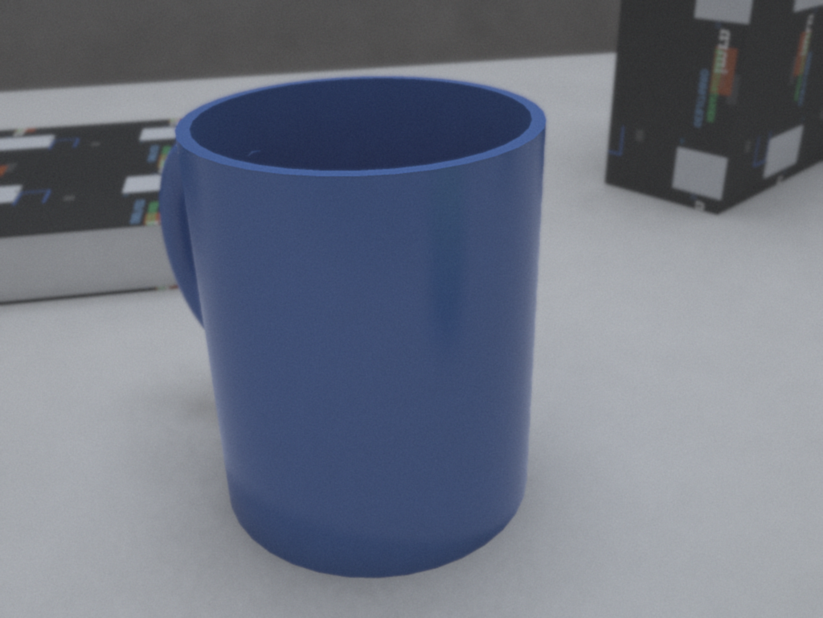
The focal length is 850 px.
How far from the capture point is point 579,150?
464 millimetres

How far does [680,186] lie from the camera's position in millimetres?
384

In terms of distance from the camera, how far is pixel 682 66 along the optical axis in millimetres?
364

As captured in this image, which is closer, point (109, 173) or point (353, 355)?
point (353, 355)

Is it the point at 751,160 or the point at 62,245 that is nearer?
the point at 62,245

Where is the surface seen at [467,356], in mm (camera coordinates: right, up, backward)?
(11, -10, -170)

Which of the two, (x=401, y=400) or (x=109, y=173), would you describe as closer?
(x=401, y=400)

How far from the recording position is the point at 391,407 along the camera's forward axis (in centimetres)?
16.9

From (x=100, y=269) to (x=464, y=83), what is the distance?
172mm

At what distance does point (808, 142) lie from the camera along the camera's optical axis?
417 millimetres

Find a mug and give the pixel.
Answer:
(365, 310)

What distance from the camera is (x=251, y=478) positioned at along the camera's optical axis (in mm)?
190

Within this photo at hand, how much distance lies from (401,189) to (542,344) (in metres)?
0.142

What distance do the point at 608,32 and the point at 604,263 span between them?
55.2cm

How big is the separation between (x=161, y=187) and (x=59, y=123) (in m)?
0.349

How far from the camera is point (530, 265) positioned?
179 millimetres

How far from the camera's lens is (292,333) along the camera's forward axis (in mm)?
163

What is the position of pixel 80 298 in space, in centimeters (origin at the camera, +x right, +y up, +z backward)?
(-12.2, 0.4, -31.6)
